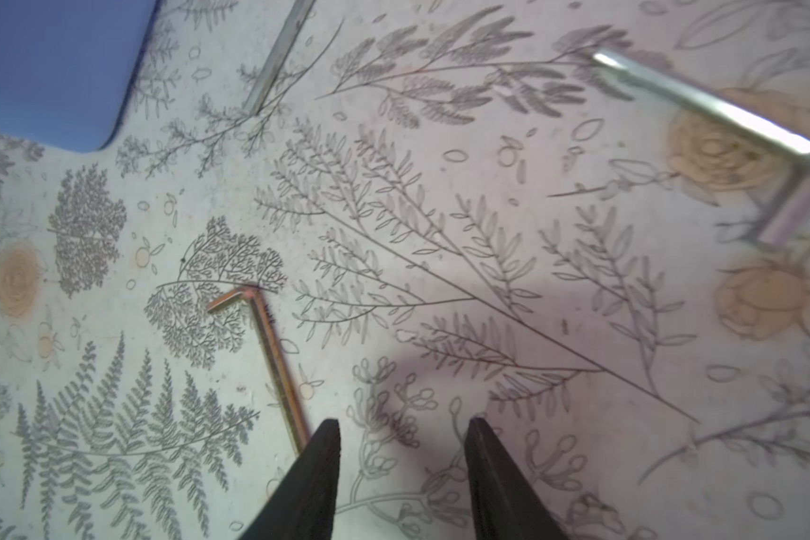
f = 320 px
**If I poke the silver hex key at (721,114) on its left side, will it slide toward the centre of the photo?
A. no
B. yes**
A. no

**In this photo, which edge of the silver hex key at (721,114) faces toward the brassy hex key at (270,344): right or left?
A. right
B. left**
B. left

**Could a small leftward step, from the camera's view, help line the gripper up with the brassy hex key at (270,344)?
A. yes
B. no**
A. yes

